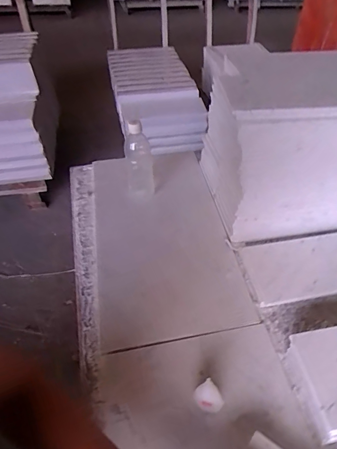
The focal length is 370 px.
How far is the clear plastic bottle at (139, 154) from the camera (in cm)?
90.6
